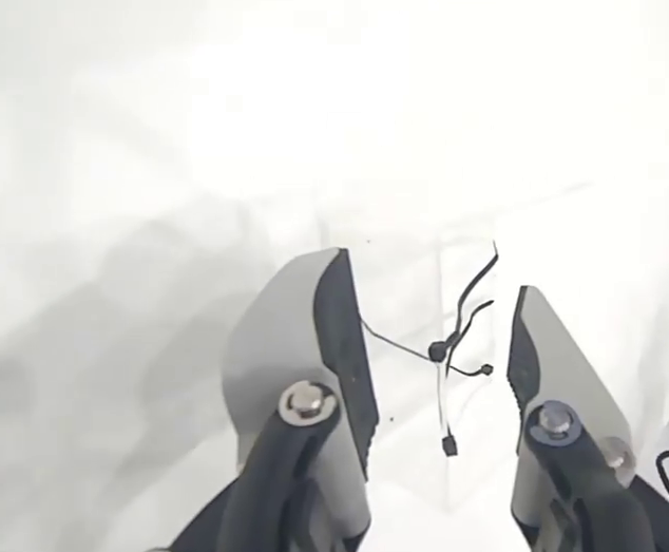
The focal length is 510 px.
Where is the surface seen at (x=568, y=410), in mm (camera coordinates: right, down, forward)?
(41, 24, 83)

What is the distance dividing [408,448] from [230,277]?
0.109 meters

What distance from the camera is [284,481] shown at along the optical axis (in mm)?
78

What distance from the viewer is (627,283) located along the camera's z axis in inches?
13.26

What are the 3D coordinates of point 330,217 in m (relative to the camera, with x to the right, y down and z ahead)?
(-0.001, -0.017, 0.150)

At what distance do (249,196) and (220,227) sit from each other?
0.011 metres

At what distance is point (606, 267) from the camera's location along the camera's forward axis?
0.303m

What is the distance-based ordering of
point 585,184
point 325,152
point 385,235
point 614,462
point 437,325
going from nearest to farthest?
point 614,462 → point 325,152 → point 385,235 → point 437,325 → point 585,184

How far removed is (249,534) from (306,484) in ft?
0.037

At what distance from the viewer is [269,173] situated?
13.5 centimetres

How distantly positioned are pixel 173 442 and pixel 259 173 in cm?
7.0

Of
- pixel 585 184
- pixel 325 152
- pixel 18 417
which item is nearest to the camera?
pixel 18 417

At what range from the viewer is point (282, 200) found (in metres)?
0.138

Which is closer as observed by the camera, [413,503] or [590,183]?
[413,503]

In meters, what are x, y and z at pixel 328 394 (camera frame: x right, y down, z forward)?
(-0.001, 0.021, 0.091)

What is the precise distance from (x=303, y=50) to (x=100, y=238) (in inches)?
2.63

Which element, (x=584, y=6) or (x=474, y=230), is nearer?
(x=474, y=230)

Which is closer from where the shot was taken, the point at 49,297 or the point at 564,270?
the point at 49,297

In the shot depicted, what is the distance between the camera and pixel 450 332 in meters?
0.202

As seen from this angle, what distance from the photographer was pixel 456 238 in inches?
7.56

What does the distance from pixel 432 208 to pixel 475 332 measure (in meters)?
0.066

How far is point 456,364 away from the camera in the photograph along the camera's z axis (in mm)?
209

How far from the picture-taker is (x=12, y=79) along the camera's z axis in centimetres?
9.8
